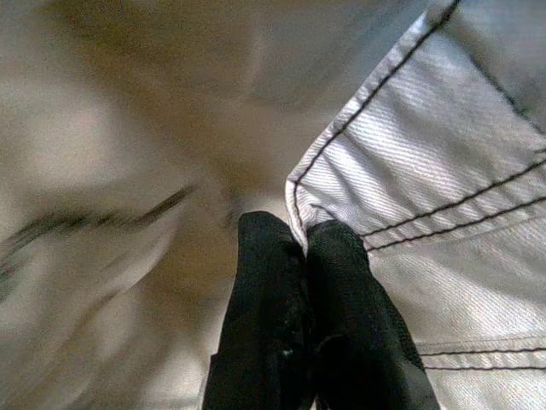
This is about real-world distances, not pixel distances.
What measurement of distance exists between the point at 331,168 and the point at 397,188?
0.016m

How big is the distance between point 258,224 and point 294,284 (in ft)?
0.069

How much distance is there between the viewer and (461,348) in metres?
0.090

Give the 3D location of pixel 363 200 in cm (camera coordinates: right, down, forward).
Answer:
(2.2, 0.0, 8.3)

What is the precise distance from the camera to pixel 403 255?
0.089m

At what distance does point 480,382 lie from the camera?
88mm

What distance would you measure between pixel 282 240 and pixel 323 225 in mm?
14

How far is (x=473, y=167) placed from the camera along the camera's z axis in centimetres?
6.8

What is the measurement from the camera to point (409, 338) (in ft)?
0.204

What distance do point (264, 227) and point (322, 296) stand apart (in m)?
0.022

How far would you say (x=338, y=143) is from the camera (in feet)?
0.266

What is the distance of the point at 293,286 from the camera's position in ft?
0.210

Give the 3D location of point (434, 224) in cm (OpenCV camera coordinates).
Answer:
(3.8, 0.5, 7.8)

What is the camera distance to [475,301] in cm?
8.4

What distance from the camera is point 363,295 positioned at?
0.206 ft

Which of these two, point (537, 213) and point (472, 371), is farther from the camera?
point (472, 371)

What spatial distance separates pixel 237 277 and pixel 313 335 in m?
0.019

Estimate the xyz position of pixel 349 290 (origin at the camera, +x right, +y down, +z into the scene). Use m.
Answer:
(0.014, 0.017, 0.063)

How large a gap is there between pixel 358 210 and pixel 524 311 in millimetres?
45
